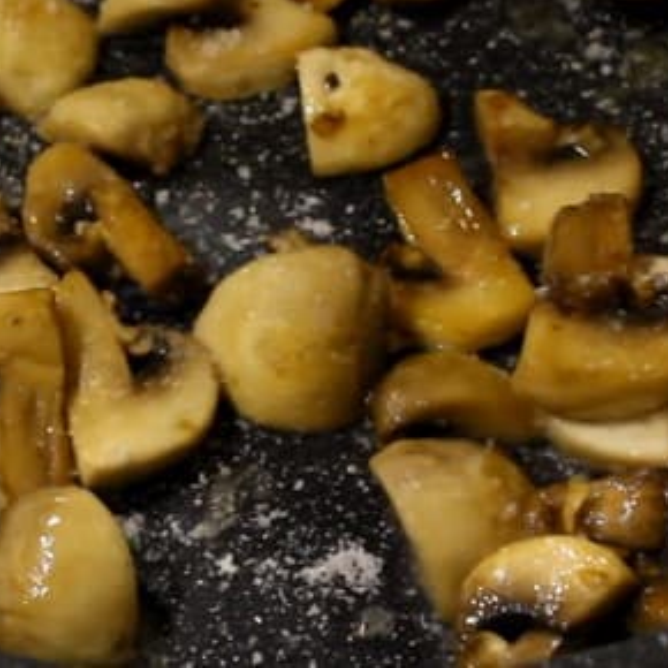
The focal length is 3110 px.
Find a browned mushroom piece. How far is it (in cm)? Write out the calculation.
Pixel: (609, 321)
Opposite edges: (606, 196), (613, 418)
Apparent size = √((613 − 606)² + (418 − 196)²) = 222 px
Physical size ≈ 3.5 cm
Depth = focal length × physical size / apparent size = 3110 × 3.5 / 222 = 49.0 cm
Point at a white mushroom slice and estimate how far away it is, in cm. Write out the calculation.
Pixel: (125, 397)
Opposite edges: (70, 272), (164, 466)
Apparent size = √((164 − 70)² + (466 − 272)²) = 216 px
Physical size ≈ 3.4 cm
Depth = focal length × physical size / apparent size = 3110 × 3.4 / 216 = 49.0 cm
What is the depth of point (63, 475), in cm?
48.8
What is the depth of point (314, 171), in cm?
53.1
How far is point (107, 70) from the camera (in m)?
0.55
